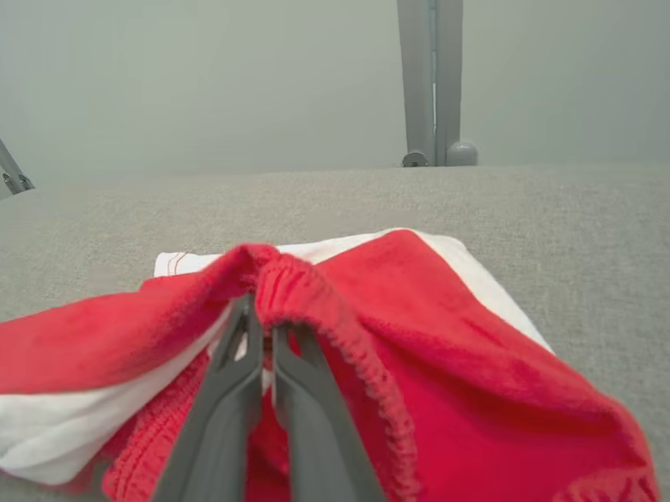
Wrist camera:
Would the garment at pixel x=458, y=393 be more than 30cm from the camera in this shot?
no
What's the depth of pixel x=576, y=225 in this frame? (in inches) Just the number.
10.3
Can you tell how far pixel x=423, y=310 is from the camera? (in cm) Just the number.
16.9
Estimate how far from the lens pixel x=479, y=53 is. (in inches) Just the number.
22.3
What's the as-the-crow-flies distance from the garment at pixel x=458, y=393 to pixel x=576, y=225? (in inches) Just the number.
6.1
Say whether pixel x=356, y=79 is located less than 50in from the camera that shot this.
yes
